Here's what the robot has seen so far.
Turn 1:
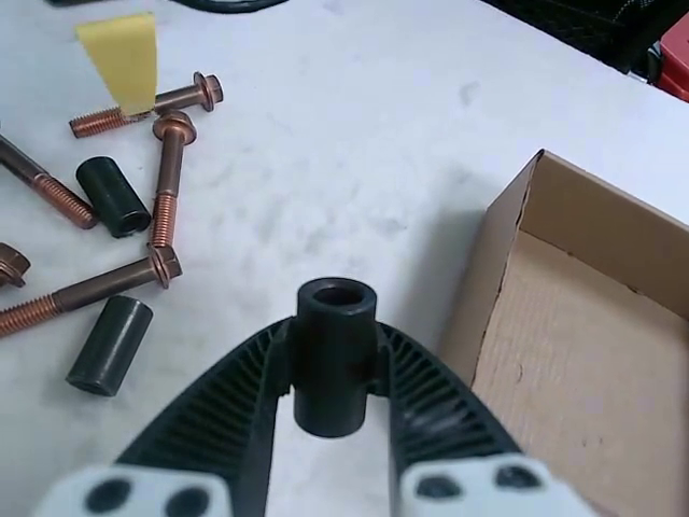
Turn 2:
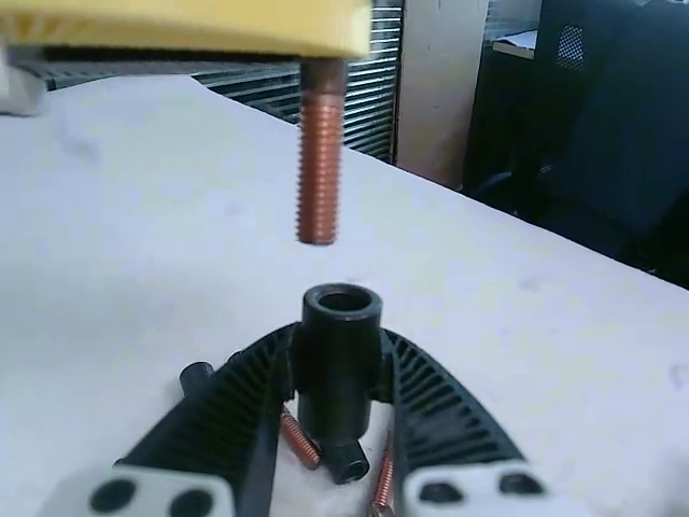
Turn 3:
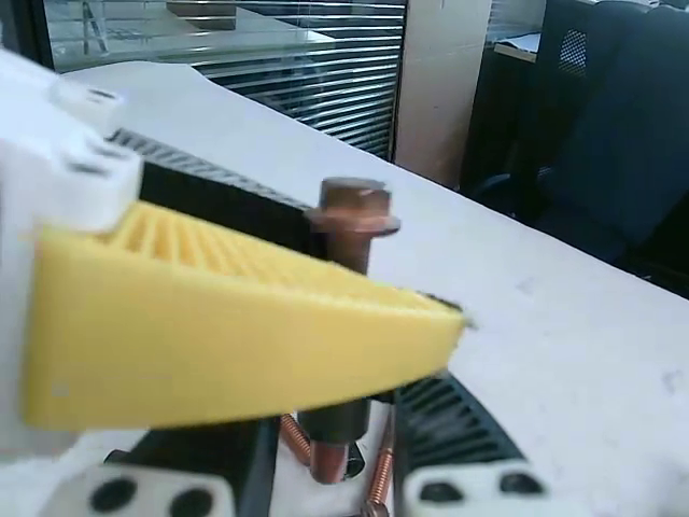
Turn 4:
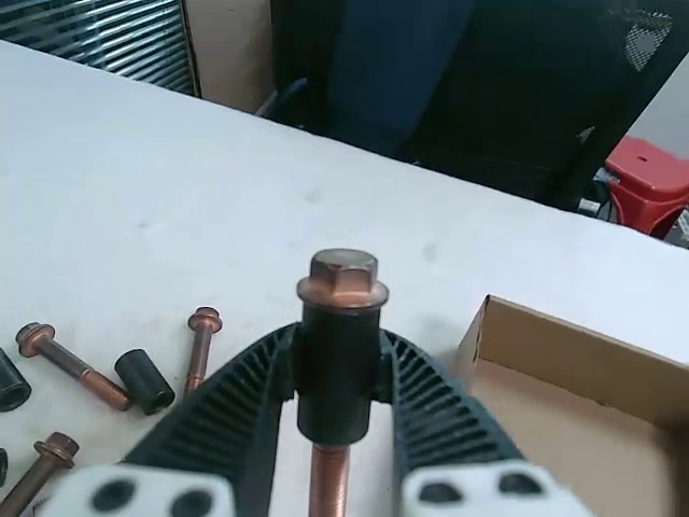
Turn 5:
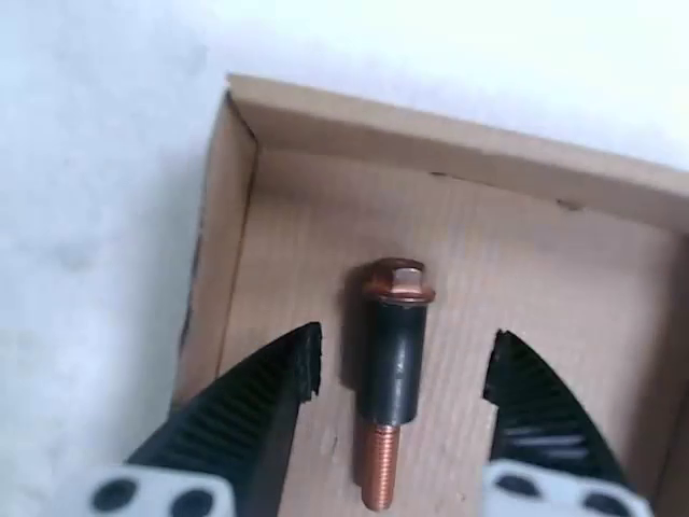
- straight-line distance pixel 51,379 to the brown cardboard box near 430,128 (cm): 13.2
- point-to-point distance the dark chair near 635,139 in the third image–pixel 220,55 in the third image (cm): 76.7
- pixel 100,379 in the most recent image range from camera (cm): 14.6
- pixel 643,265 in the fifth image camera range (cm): 14.6
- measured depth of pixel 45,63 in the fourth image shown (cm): 57.6
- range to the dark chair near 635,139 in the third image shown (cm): 48.1
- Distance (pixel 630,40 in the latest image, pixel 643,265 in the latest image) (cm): 6.5
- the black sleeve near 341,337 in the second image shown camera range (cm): 11.7
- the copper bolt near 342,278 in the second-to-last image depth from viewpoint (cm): 11.3
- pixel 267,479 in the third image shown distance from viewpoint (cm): 9.5
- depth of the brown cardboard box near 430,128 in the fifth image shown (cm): 9.4
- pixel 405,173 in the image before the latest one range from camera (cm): 50.9
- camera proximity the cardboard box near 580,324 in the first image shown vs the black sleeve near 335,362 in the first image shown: black sleeve
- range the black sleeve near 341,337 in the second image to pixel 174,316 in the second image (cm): 21.8
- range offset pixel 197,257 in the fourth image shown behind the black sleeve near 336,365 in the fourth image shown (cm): 24.1
